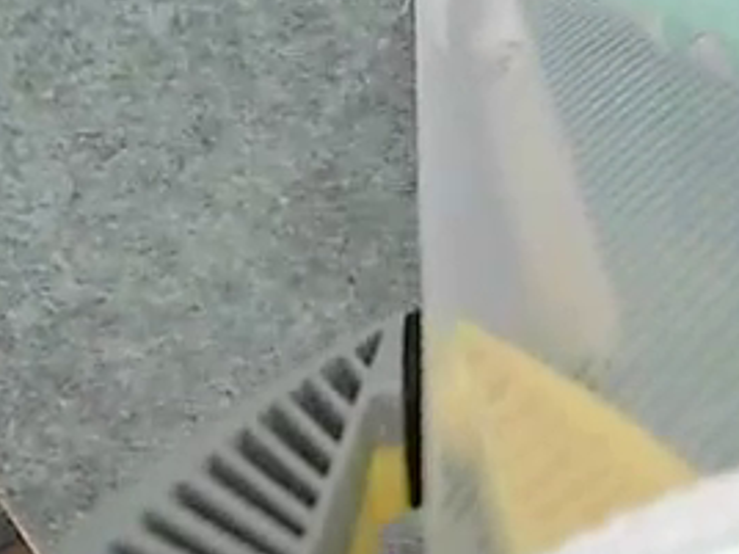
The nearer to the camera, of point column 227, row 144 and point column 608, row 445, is point column 608, row 445.
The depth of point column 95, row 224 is 26.2 centimeters.
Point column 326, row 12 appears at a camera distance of 24.5 centimeters.
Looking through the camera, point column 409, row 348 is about 10.9 centimeters away.
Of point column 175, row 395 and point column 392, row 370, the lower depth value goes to point column 392, row 370.
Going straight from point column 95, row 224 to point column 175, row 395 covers 3.9 centimeters.
